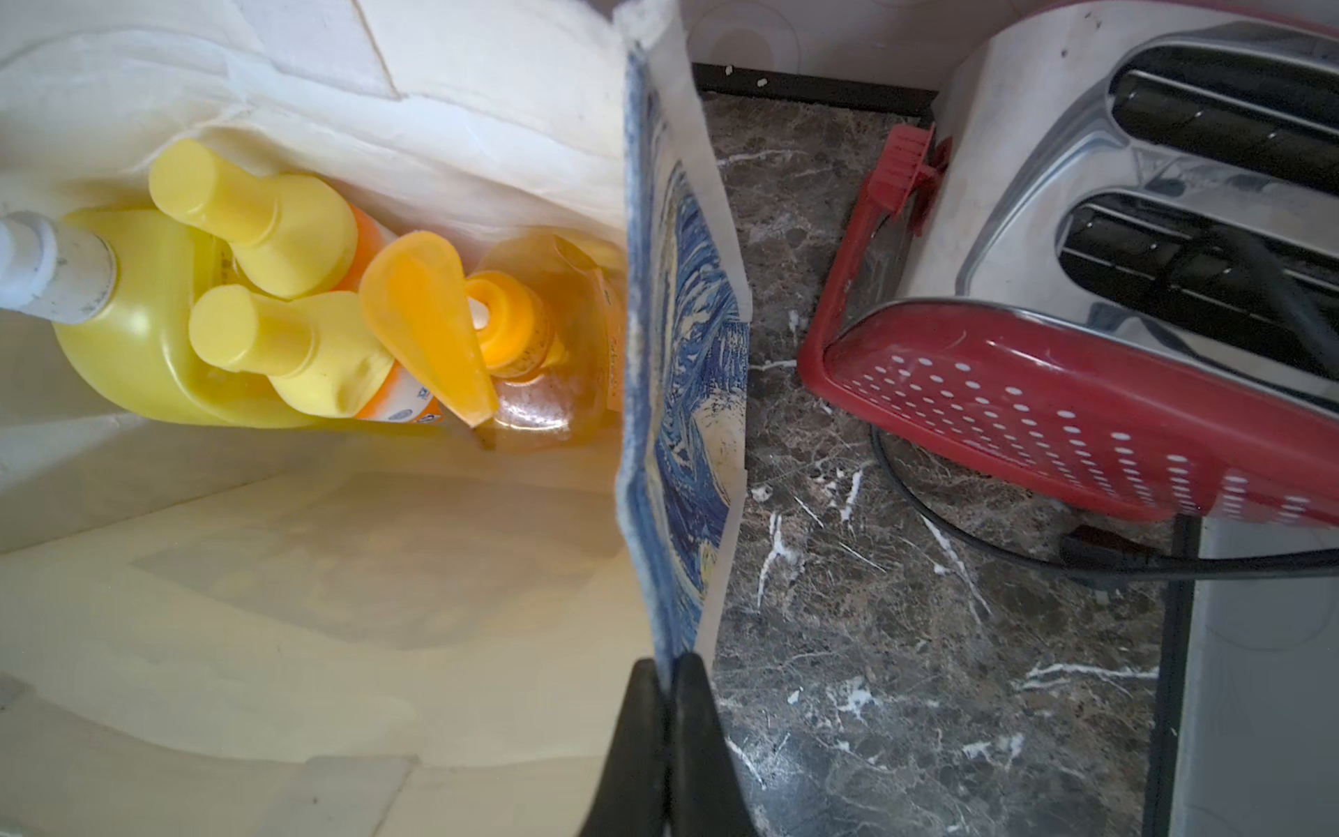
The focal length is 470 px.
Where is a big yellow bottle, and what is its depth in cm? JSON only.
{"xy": [304, 242], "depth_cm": 17.6}
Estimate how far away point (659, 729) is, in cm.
7.4
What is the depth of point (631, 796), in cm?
6.2
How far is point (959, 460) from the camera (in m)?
0.352
